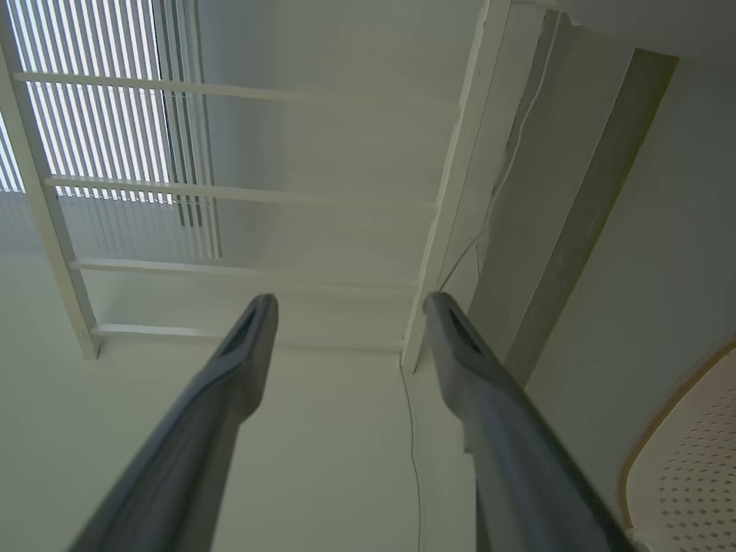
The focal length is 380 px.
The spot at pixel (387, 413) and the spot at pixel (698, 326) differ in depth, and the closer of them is the spot at pixel (698, 326).
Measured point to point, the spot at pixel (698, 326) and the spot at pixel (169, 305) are 1.103 meters apart.
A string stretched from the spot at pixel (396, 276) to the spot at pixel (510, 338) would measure 0.390 meters.
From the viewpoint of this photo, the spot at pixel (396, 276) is 1.121 meters away.
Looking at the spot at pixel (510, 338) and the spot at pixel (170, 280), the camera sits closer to the spot at pixel (510, 338).
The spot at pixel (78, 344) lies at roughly 0.950 meters from the camera.
